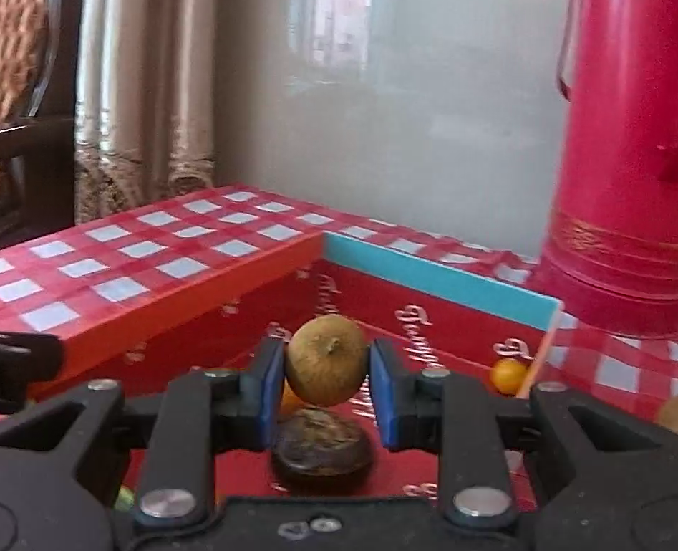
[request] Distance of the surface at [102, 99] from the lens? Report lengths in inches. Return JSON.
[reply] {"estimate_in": 24.2}
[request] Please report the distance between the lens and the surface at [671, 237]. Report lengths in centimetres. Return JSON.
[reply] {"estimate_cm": 33.9}
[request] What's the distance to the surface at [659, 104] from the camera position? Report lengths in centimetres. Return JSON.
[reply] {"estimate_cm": 30.5}
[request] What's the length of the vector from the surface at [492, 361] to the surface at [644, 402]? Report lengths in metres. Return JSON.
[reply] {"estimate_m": 0.106}
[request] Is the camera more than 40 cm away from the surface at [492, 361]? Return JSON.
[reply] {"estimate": false}
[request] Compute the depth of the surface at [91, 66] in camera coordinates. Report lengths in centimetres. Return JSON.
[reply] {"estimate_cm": 60.9}
